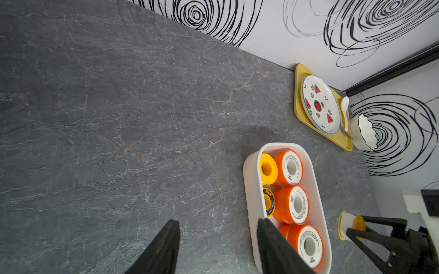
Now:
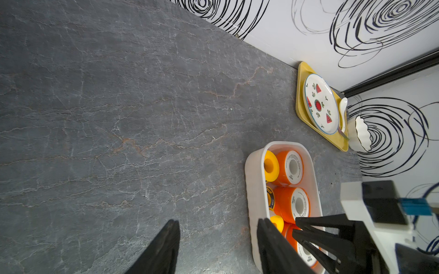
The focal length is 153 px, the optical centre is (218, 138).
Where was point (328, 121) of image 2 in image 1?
[329, 121]
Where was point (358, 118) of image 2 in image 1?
[361, 116]
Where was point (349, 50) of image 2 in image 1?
[346, 50]
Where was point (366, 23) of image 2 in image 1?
[360, 22]
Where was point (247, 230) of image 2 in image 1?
[247, 233]
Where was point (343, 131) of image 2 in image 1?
[346, 130]
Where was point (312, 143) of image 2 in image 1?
[313, 143]
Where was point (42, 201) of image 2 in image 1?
[50, 206]
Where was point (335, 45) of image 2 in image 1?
[331, 46]
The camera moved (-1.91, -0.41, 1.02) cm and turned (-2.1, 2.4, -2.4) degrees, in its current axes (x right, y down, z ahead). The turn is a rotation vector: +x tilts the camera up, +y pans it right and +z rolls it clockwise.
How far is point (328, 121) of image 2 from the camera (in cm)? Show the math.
In image 1: (329, 121)
Lens distortion: small
With the camera's turn undone = (329, 121) rotated by (2.1, -2.4, 2.4) degrees = (321, 120)
Disparity in x = 321 − 328 = -7 px, too small to triangulate
Depth ≈ 54.8 cm
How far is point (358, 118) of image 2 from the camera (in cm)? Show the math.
In image 1: (361, 116)
Lens distortion: small
With the camera's turn undone = (361, 116) rotated by (2.1, -2.4, 2.4) degrees = (351, 117)
Disparity in x = 351 − 358 = -7 px, too small to triangulate
Depth ≈ 60.6 cm
